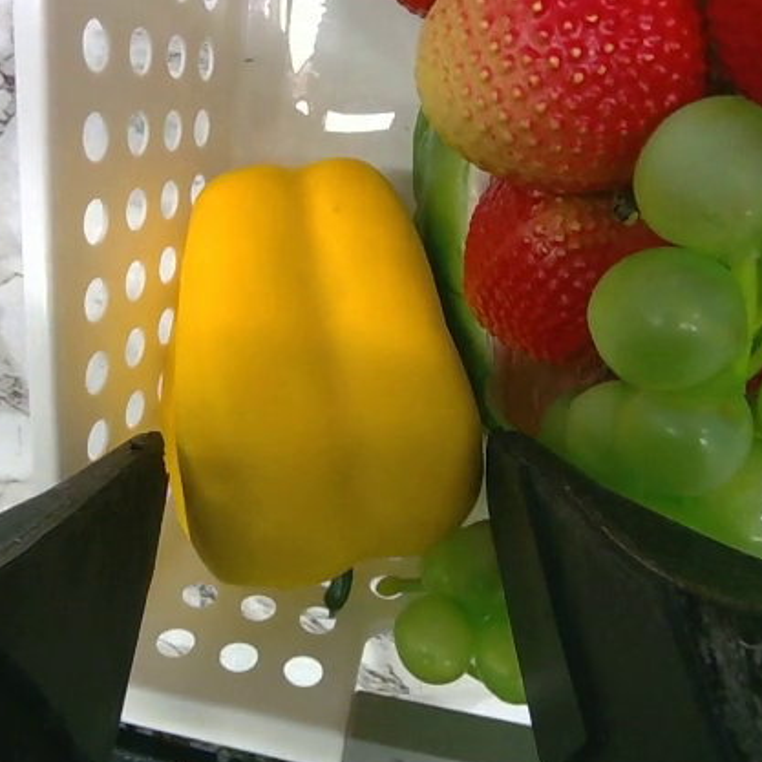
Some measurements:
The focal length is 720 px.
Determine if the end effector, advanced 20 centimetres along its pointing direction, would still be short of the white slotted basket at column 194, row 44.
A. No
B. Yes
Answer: A
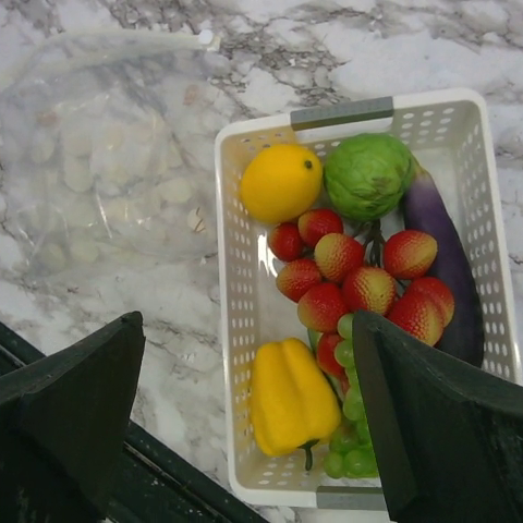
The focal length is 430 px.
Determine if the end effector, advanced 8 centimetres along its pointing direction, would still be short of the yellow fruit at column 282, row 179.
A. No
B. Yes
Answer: B
